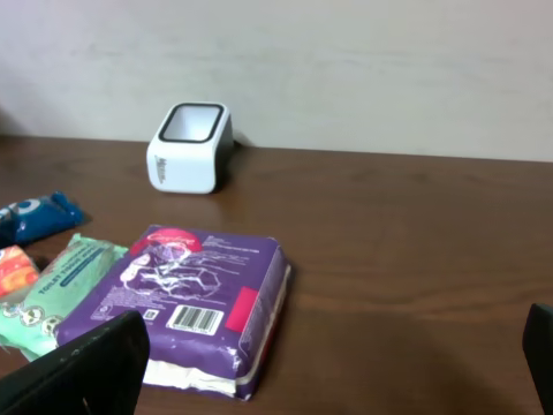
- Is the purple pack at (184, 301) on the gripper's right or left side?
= left
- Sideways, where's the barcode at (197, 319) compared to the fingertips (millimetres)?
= 84 to the left
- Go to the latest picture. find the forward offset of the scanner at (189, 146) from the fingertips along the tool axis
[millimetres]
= 368
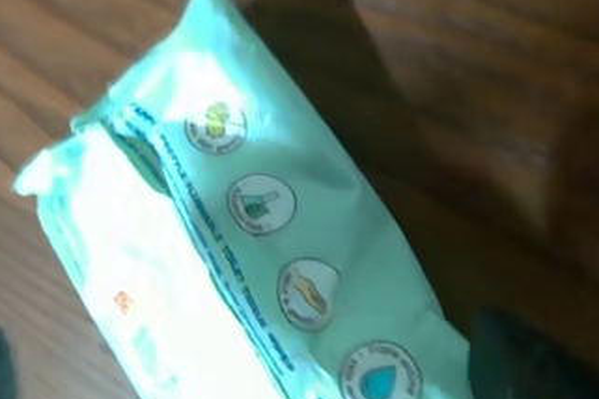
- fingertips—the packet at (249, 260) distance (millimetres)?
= 22
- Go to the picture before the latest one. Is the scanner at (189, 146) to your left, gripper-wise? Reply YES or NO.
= YES.
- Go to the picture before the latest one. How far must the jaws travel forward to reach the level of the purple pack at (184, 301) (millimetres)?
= 125
